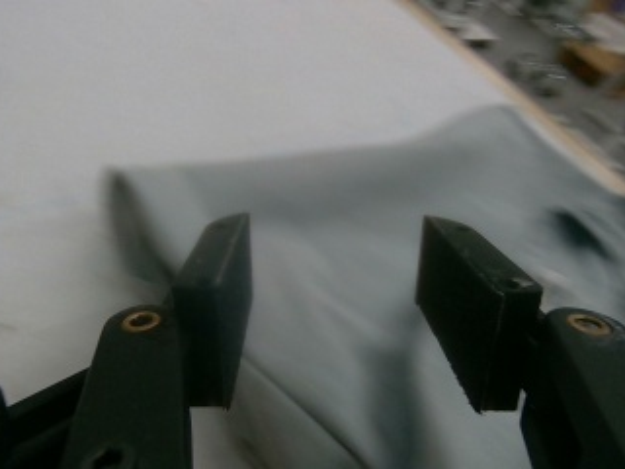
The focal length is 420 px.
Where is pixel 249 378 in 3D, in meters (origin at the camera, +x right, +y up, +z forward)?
(-0.021, -0.047, 0.139)

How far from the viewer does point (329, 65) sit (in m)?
0.324

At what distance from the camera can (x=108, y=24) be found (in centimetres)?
23.9

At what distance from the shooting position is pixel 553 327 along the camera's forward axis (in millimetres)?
69

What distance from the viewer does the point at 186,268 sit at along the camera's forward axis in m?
0.076

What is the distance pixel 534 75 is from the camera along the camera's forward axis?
314.0cm

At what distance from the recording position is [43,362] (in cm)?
12.0

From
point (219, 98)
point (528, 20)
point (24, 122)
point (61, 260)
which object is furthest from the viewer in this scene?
point (528, 20)

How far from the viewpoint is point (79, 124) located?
0.182 meters

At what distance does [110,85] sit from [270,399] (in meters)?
0.170

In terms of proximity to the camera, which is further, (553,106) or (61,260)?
(553,106)

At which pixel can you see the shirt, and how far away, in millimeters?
(424,196), 264 millimeters

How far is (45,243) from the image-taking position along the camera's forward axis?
0.142 metres

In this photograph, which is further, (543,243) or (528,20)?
(528,20)

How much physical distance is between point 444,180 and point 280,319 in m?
0.172

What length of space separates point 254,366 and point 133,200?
0.084 m

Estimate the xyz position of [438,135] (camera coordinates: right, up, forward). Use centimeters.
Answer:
(9.5, 7.4, 32.4)
